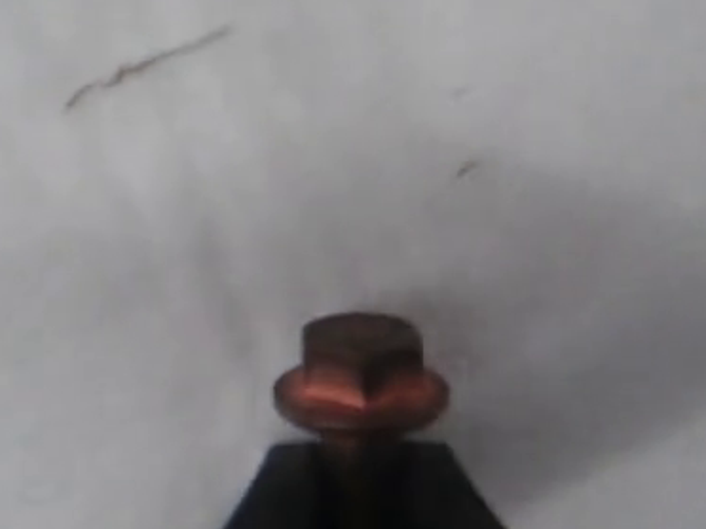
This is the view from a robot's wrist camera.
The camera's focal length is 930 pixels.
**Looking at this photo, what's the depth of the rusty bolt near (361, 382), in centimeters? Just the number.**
10.6

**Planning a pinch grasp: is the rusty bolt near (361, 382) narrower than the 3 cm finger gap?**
yes

